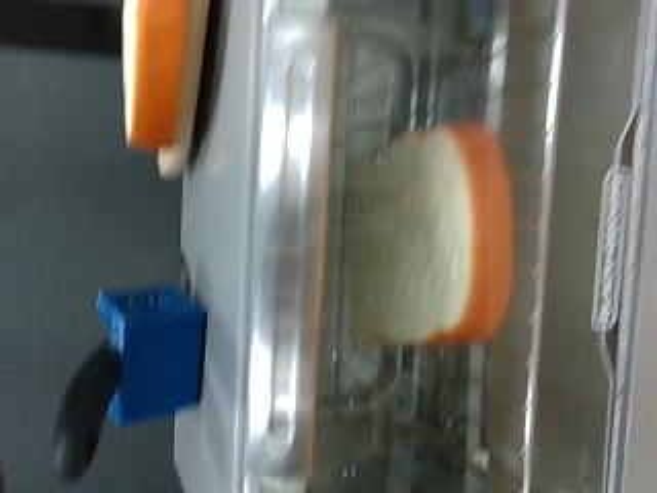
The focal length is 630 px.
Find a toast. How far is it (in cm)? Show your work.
Position in the image: (432, 237)
Edge pixels: (429, 130), (429, 344)
Size in the image = 344 − 130 = 214 px
Actual size ≈ 10.0 cm
Depth = focal length × actual size / size in the image = 630 × 10.0 / 214 = 29.4 cm
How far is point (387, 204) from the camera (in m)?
0.331
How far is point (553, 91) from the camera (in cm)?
26.3
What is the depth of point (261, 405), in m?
0.186
